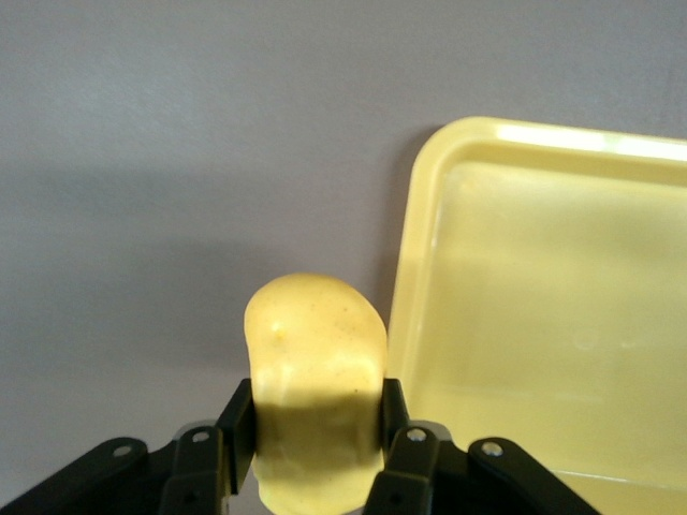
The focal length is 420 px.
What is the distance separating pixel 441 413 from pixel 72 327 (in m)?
0.293

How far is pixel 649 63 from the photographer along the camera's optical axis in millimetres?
249

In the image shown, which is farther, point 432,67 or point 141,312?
point 141,312

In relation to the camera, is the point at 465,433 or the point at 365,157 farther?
the point at 465,433

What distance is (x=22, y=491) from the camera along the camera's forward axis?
0.365m

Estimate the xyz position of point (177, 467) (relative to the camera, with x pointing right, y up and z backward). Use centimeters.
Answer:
(-4.1, -5.0, -10.1)

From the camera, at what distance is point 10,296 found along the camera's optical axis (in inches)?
12.68

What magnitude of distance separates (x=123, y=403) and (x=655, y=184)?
0.417 meters

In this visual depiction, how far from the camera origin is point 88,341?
32.4 centimetres

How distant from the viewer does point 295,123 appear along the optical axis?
0.897 feet

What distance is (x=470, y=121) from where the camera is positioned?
9.43 inches

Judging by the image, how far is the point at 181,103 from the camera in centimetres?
27.7

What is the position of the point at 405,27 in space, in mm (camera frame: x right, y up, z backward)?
(36, 144, -254)

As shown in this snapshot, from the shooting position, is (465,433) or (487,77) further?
(465,433)

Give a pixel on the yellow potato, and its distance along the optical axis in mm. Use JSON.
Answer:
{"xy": [313, 376], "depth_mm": 131}

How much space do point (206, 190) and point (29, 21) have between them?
158mm

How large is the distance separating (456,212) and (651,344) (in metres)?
0.165

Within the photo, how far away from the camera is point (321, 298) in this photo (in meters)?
0.140
